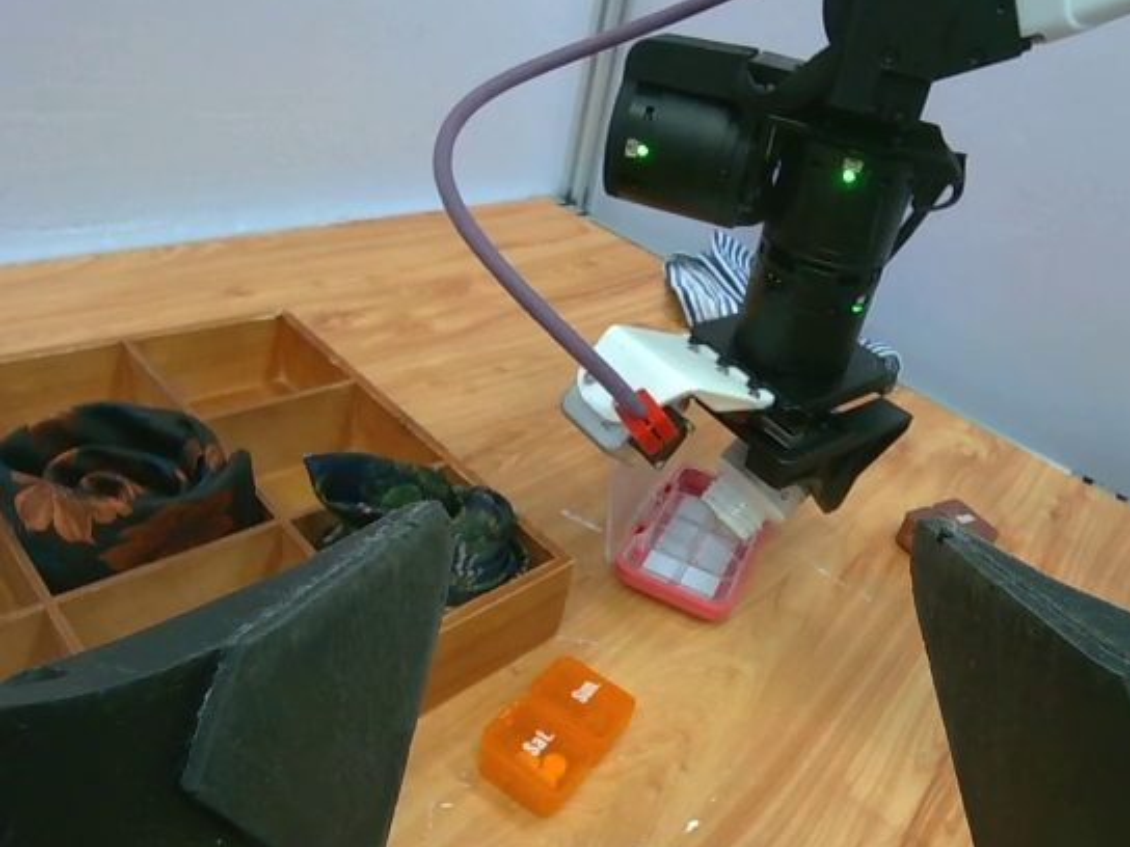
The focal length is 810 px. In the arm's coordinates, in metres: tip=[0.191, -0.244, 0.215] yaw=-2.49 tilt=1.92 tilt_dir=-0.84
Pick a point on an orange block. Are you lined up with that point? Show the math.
Orange block: at (553, 731)
Spot straight below the gripper: below the image
Gap right in the image ≈ -0.008 m
Gap up in the image ≈ 0.097 m
Image right, in the arm's axes = (cos(yaw), sin(yaw)) = (cos(-2.49), sin(-2.49)) = (-0.795, -0.606)
Image up, in the arm's axes = (-sin(yaw), cos(yaw)) = (0.606, -0.795)
Move = gap right × image right + gap up × image up = -0.008 × (-0.795, -0.606) + 0.097 × (0.606, -0.795) = (0.065, -0.072) m
New position = tip + move = (0.191, -0.244) + (0.065, -0.072) = (0.256, -0.316) m
Length of the move = √(0.065² + (-0.072)²) = 0.097 m
Lined up (within 0.02 m)? 0.097 ≥ 0.02, so no
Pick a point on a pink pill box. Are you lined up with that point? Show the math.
Pink pill box: at (680, 555)
Spot straight below the gripper: below the image
Gap right in the image ≈ 0.044 m
Gap up in the image ≈ 0.237 m
Image right, in the arm's axes = (cos(yaw), sin(yaw)) = (cos(-2.49), sin(-2.49)) = (-0.795, -0.606)
Image up, in the arm's axes = (-sin(yaw), cos(yaw)) = (0.606, -0.795)
Move = gap right × image right + gap up × image up = 0.044 × (-0.795, -0.606) + 0.237 × (0.606, -0.795) = (0.109, -0.215) m
New position = tip + move = (0.191, -0.244) + (0.109, -0.215) = (0.300, -0.459) m
Length of the move = √(0.109² + (-0.215)²) = 0.241 m
Lined up (within 0.02 m)? 0.241 ≥ 0.02, so no
